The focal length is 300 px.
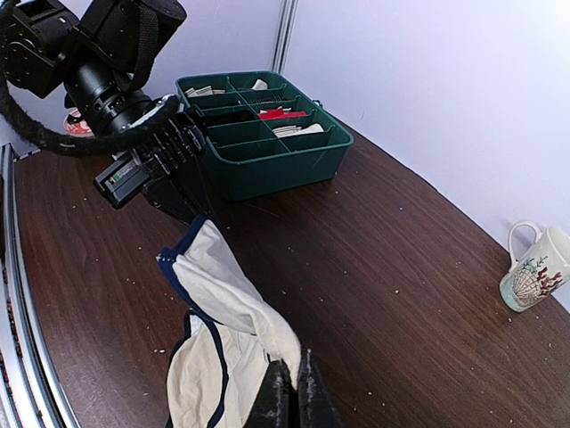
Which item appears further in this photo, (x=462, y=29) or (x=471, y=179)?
(x=471, y=179)

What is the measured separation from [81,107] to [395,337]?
1.373 feet

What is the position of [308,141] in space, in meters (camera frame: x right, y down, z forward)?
(0.033, -0.122, 0.514)

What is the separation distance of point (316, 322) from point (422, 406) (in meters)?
0.169

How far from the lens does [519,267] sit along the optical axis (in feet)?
1.267

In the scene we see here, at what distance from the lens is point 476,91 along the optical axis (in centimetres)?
45.8

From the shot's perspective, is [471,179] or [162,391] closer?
[162,391]

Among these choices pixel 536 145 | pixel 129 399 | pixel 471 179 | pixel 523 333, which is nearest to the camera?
pixel 129 399

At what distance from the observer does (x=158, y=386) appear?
0.827 feet

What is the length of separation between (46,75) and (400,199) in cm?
55.1

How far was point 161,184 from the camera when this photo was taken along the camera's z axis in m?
0.206

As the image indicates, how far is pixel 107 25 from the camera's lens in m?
0.167

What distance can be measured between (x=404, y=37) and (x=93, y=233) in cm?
65.9

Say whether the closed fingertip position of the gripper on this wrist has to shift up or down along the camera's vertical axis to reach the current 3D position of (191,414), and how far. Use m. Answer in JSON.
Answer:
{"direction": "down", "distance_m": 0.138}

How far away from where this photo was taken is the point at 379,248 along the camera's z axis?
443 mm

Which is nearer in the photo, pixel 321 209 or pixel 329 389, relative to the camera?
pixel 329 389

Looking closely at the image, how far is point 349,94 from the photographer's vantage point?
2.232 feet

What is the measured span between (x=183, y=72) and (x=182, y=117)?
614 mm

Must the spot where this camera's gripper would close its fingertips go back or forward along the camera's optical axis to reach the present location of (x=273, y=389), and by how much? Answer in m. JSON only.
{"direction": "back", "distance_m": 0.020}

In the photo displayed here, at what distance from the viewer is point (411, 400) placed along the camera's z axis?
0.285 metres

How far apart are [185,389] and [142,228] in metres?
0.225

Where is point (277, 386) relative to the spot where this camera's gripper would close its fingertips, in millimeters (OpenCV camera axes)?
(-5, -7, -19)

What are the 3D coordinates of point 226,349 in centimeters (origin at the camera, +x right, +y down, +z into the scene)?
(-6.3, 13.7, 27.7)

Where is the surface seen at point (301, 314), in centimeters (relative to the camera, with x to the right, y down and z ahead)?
(1.4, 12.2, 34.6)

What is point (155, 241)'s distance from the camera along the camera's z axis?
374 mm

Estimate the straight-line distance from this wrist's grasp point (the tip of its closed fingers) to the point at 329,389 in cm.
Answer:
24.1

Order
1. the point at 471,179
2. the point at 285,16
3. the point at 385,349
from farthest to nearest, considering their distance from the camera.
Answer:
1. the point at 285,16
2. the point at 471,179
3. the point at 385,349
